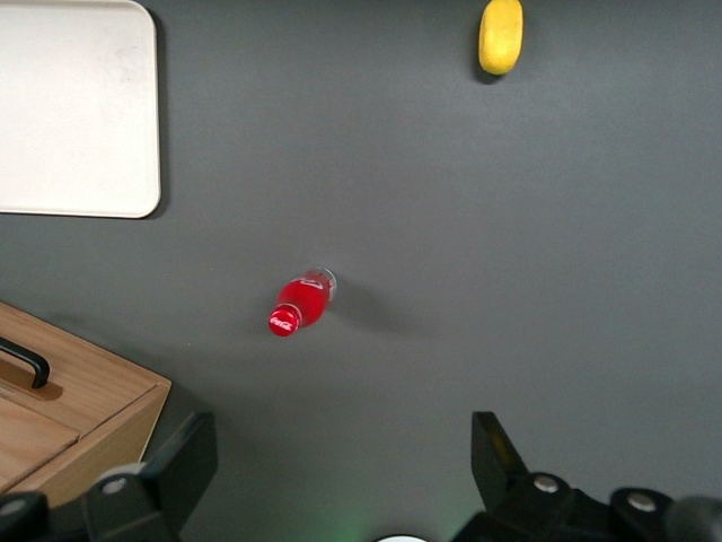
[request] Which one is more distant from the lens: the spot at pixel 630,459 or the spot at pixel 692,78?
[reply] the spot at pixel 630,459
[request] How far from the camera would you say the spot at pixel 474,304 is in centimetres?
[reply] 59.0 cm
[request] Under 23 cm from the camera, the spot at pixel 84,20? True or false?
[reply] false
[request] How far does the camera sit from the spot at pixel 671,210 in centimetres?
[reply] 56.0 cm
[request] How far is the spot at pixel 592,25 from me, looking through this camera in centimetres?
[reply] 52.8 cm
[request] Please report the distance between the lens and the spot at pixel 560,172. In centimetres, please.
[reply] 55.7 cm
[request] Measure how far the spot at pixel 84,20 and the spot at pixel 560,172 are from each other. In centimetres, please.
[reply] 64.2 cm
